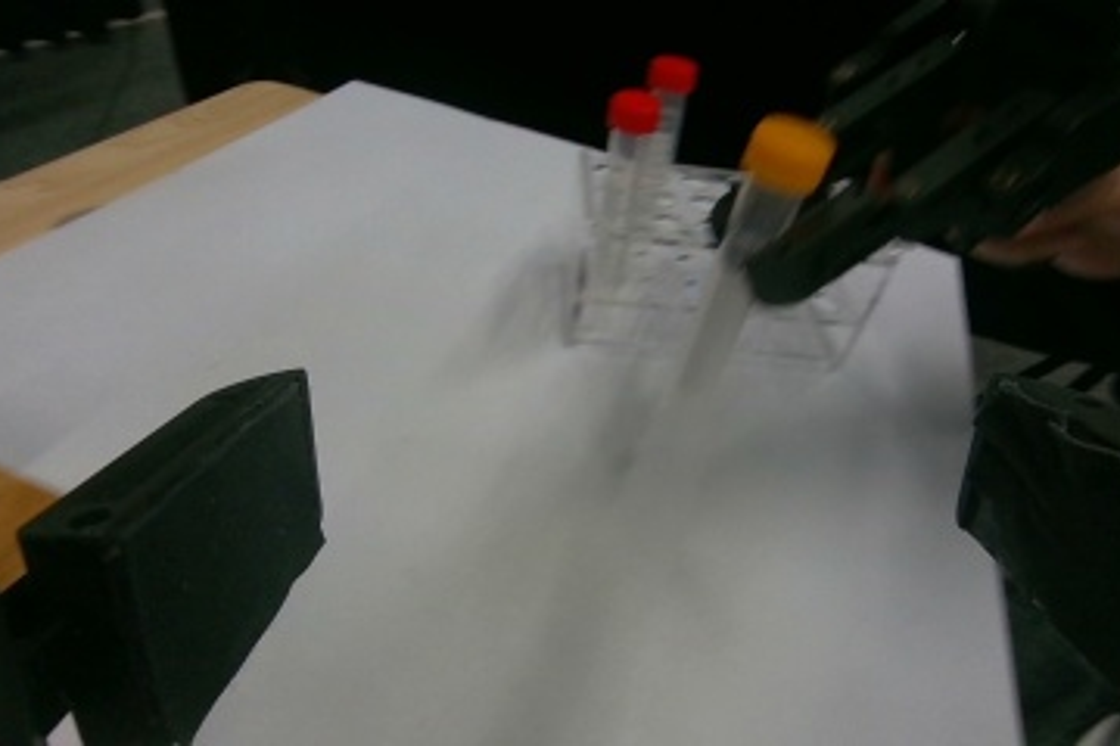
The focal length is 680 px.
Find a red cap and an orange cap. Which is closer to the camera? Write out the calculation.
Red cap: pixel (673, 69), depth ≈ 32.0 cm
Orange cap: pixel (791, 147), depth ≈ 17.3 cm
Comparison: 17.3 < 32.0
Closer: orange cap
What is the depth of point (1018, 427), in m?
0.080
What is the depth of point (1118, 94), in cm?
16.5
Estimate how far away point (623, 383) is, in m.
0.340
